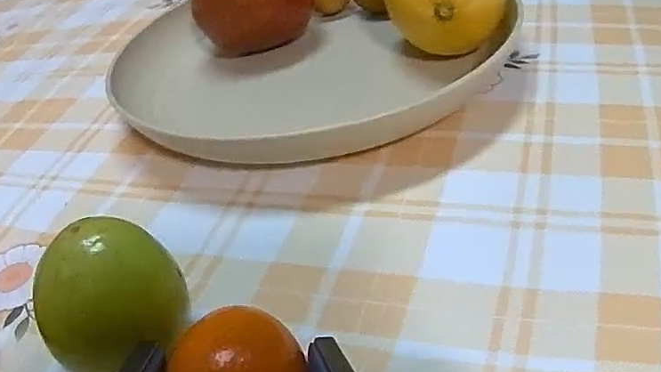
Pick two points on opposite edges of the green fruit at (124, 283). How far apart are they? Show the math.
Real span ≈ 4.2 cm
Edge pixels: (38, 327), (172, 259)
Span in pixels = sqrt((172 - 38)^2 + (327 - 259)^2) = 150 px
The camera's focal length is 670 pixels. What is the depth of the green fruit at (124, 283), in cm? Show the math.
Depth = focal length * real span / span in pixels = 670 * 4.2 / 150 = 18.8 cm
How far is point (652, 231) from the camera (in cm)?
18.1
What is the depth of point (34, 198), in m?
0.296
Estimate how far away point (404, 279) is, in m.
0.199
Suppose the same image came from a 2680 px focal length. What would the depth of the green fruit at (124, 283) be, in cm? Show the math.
Depth = focal length * real span / span in pixels = 2680 * 4.2 / 150 = 75.0 cm
